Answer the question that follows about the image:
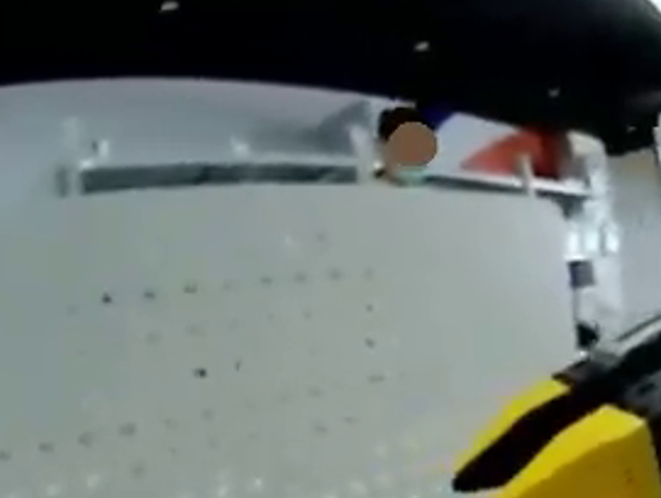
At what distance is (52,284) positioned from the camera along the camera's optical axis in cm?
26.7

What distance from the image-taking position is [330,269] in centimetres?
36.2

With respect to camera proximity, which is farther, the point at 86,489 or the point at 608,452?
the point at 86,489

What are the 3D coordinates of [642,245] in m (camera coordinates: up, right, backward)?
(0.194, 3.033, -4.449)

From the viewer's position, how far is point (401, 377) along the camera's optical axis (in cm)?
37.8

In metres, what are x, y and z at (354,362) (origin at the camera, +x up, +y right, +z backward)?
(-0.080, 0.017, -0.359)

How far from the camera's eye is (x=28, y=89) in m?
2.463

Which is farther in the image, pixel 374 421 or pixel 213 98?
pixel 213 98

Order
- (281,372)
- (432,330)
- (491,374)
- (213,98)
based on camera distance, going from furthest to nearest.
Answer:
(213,98) → (491,374) → (432,330) → (281,372)

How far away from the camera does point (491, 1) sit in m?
2.903

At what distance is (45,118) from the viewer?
2501 mm

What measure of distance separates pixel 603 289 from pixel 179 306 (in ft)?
15.503

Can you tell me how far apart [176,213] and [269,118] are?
304.5cm

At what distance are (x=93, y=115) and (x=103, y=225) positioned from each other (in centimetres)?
274.6

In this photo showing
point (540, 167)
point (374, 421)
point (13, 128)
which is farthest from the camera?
point (540, 167)

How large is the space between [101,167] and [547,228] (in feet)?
6.553

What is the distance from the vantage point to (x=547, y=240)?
19.91 inches

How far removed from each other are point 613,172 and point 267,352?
17.892 feet

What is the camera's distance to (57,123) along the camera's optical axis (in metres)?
2.534

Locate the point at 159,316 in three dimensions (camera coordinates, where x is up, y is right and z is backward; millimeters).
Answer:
(-37, -102, -296)

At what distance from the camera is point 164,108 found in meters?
2.878

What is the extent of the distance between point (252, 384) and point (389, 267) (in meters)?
0.137

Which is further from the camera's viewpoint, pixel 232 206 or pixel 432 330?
pixel 432 330
